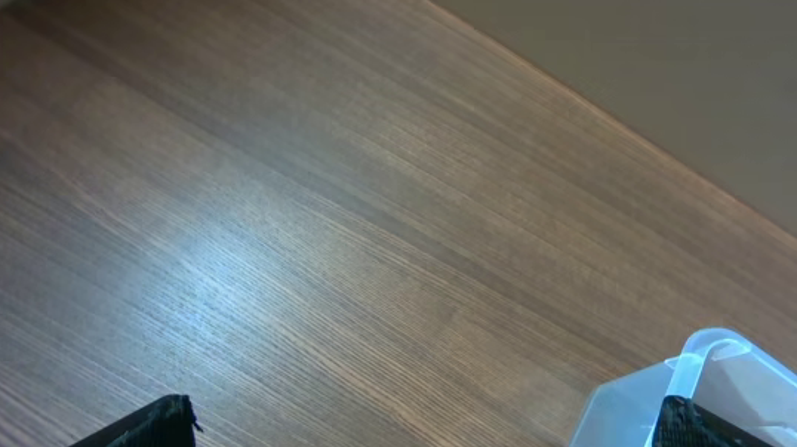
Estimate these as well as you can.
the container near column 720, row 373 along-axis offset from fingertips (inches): 6.7
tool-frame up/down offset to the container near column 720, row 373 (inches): down: 5.3
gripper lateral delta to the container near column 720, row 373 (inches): right: 7.4
